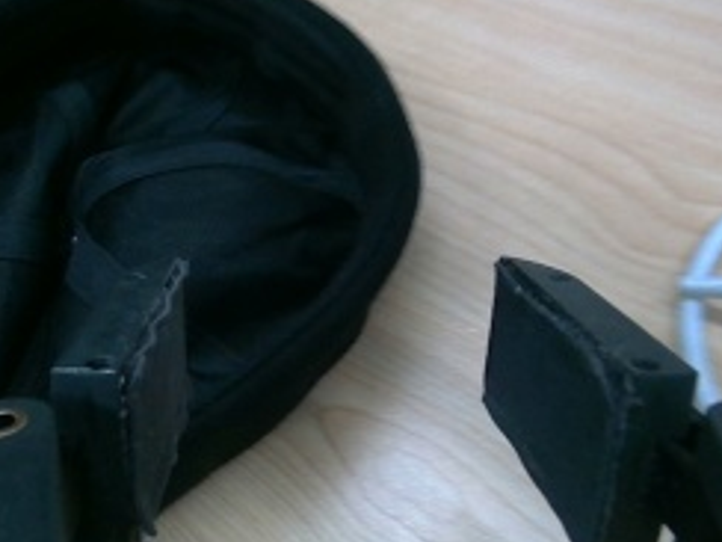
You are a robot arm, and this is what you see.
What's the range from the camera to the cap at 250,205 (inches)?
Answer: 8 inches
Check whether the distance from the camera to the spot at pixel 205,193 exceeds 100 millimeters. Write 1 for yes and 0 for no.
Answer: 1
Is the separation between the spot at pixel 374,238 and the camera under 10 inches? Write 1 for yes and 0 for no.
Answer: 1
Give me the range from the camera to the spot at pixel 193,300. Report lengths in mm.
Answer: 190 millimeters
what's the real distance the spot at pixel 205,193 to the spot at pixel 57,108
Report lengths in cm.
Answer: 7 centimeters
